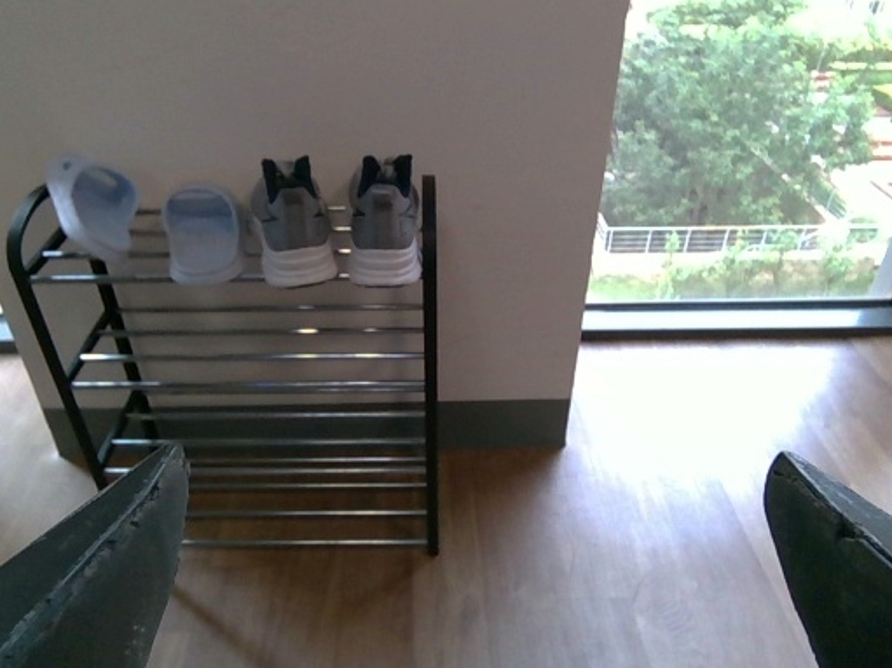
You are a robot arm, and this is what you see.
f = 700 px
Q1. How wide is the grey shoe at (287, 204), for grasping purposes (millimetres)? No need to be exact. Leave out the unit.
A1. 86

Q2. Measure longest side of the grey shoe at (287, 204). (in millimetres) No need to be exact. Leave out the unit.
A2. 148

